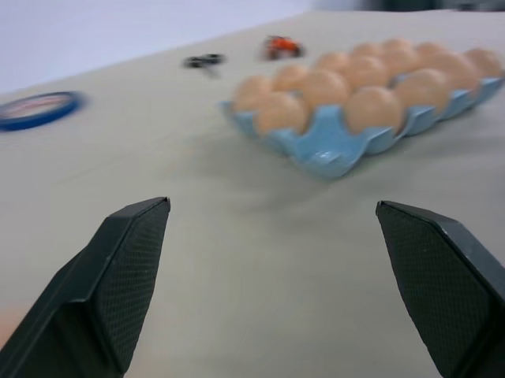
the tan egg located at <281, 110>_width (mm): 37
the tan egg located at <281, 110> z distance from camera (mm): 223
